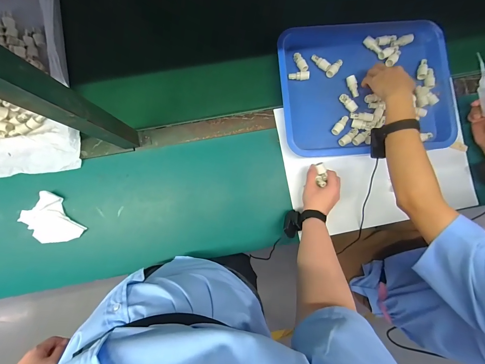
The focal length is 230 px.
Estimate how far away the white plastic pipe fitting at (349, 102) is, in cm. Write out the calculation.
Endpoints: (340, 95), (356, 110)
Physical span ≈ 5.7 cm
Apparent span = √((356 - 340)² + (110 - 95)²) = 22 px
Depth = focal length × physical span / apparent span = 230 × 5.7 / 22 = 59.6 cm
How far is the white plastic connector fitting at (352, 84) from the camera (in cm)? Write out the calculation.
Endpoints: (349, 75), (356, 97)
Physical span ≈ 5.8 cm
Apparent span = √((356 - 349)² + (97 - 75)²) = 23 px
Depth = focal length × physical span / apparent span = 230 × 5.8 / 23 = 58.0 cm
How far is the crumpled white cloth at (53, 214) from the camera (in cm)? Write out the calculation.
Endpoints: (39, 192), (81, 234)
Physical span ≈ 14.6 cm
Apparent span = √((81 - 39)² + (234 - 192)²) = 59 px
Depth = focal length × physical span / apparent span = 230 × 14.6 / 59 = 56.9 cm
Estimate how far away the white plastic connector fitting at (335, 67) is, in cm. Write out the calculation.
Endpoints: (341, 59), (326, 77)
Physical span ≈ 5.9 cm
Apparent span = √((341 - 326)² + (77 - 59)²) = 23 px
Depth = focal length × physical span / apparent span = 230 × 5.9 / 23 = 59.0 cm
